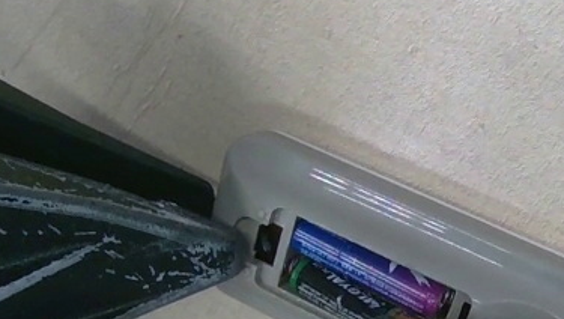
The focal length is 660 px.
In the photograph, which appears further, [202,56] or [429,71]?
[202,56]

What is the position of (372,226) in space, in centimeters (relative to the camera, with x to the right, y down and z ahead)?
(2.2, 1.6, 15.9)

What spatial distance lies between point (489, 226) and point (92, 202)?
91 millimetres

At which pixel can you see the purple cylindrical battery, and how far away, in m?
[354, 255], 0.162 m

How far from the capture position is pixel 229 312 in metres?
0.21

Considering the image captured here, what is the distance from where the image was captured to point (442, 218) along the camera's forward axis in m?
0.16

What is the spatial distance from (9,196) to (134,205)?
0.03 meters

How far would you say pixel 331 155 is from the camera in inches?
6.83

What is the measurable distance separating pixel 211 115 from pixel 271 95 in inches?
0.85

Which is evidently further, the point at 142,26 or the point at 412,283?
the point at 142,26

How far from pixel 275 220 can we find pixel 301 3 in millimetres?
59

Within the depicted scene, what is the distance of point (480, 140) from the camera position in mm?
161

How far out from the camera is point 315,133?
18.6 cm

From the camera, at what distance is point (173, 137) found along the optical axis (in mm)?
212

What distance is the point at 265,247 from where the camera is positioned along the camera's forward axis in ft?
0.57

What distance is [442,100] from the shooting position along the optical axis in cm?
16.5

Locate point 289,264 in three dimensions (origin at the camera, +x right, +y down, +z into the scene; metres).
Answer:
(0.002, 0.027, 0.172)

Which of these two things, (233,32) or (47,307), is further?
(233,32)
